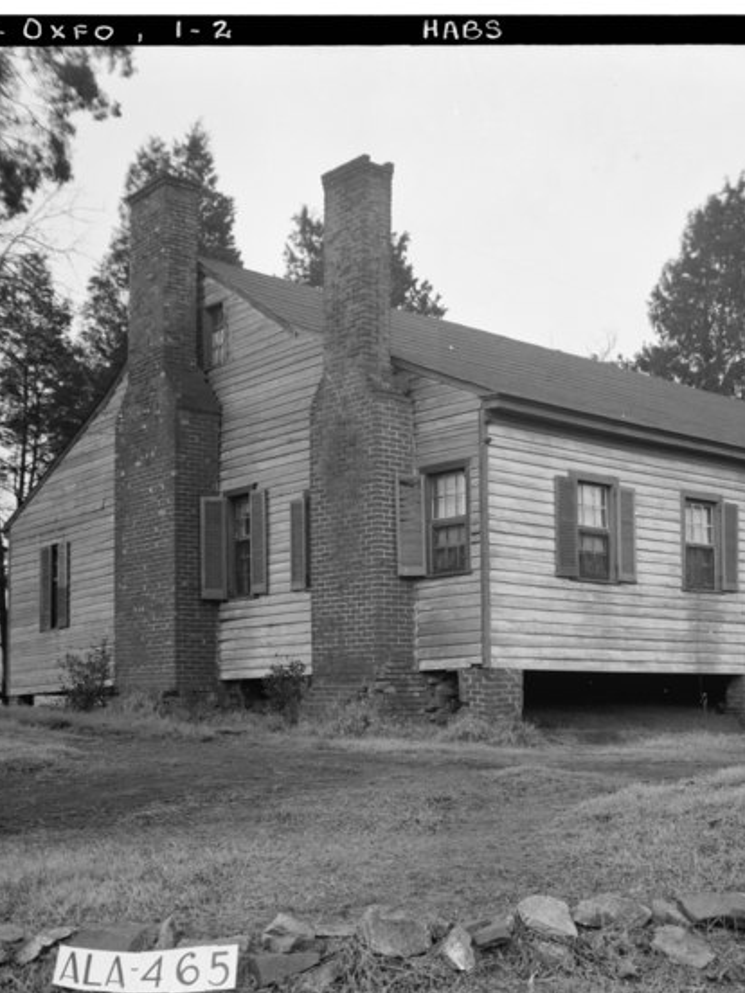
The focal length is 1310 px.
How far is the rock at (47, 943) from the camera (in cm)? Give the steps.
Endpoints: (14, 963), (68, 926)
Real size ≈ 27.6 cm
Apparent size = sqrt((68 - 14)^2 + (963 - 926)^2) = 65 px
Distance from the camera = focal length * real size / apparent size = 1310 * 27.6 / 65 = 556.2 cm
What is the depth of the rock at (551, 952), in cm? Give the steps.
Endpoints: (533, 949), (576, 960)
Real size ≈ 18.6 cm
Apparent size = sqrt((576 - 533)^2 + (960 - 949)^2) = 44 px
Distance from the camera = focal length * real size / apparent size = 1310 * 18.6 / 44 = 553.8 cm
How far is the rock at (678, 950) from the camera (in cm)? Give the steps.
Endpoints: (651, 937), (715, 958)
Real size ≈ 28.9 cm
Apparent size = sqrt((715 - 651)^2 + (958 - 937)^2) = 67 px
Distance from the camera = focal length * real size / apparent size = 1310 * 28.9 / 67 = 565.1 cm
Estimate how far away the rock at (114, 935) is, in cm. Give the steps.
Endpoints: (60, 942), (154, 942)
Real size ≈ 39.4 cm
Apparent size = 154 - 60 = 94 px
Distance from the camera = focal length * real size / apparent size = 1310 * 39.4 / 94 = 549.1 cm
